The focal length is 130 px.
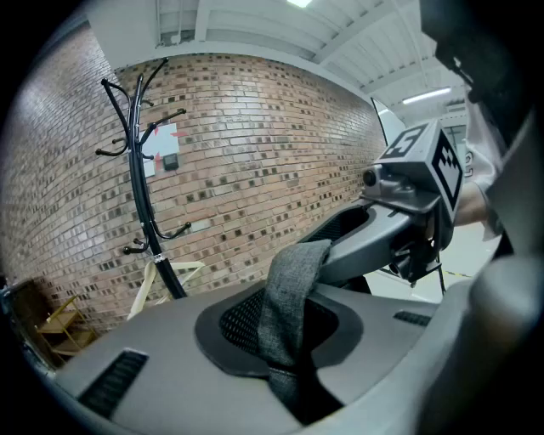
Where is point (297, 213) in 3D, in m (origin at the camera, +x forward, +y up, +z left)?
(1.036, 0.024, -0.197)

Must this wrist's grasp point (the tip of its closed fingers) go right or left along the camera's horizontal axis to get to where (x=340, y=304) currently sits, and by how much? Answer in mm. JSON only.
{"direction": "right", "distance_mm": 29}

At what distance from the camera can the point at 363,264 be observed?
0.237ft

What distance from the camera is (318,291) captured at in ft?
0.252

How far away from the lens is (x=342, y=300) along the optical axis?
0.201 feet

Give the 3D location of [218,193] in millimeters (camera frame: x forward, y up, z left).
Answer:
(758, 146, 349)

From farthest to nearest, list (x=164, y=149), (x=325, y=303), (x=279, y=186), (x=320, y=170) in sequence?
(x=320, y=170), (x=279, y=186), (x=164, y=149), (x=325, y=303)

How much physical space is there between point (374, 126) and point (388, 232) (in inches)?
113.14

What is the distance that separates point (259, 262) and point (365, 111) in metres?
2.789

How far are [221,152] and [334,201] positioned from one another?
1.102 metres

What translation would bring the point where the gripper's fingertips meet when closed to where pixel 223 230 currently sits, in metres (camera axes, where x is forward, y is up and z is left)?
(0.682, -0.038, 0.329)

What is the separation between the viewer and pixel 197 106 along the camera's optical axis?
62.5 cm

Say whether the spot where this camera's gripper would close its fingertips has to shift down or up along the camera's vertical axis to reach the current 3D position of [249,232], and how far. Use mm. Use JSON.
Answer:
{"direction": "down", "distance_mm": 56}

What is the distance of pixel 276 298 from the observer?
0.083m

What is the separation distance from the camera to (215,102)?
669 mm

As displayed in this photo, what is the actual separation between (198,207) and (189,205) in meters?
0.054

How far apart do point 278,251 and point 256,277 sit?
266 millimetres

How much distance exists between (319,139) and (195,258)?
1.416m

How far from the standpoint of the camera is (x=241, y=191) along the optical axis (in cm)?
82.3

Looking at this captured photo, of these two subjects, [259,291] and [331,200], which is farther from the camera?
[331,200]

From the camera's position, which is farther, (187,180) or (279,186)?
(279,186)

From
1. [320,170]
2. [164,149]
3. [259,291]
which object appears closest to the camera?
[259,291]

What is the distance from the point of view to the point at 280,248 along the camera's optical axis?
3.263 feet

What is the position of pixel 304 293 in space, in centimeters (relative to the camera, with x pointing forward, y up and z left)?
(7.5, -5.0, -2.0)

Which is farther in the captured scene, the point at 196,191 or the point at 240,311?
the point at 196,191

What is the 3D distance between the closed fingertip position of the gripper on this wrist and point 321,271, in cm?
4.2

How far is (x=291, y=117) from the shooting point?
0.932m
